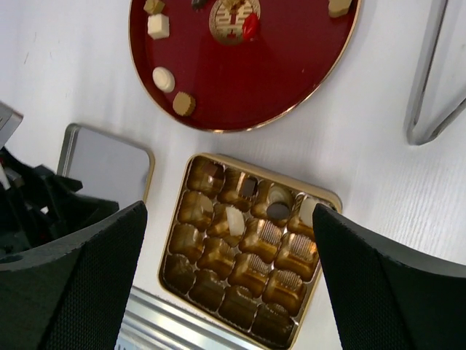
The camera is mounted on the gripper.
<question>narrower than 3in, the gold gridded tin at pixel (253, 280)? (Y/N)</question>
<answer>N</answer>
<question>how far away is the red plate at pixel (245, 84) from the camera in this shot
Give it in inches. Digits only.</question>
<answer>14.2</answer>
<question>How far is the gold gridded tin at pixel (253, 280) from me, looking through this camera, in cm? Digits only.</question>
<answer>32.4</answer>
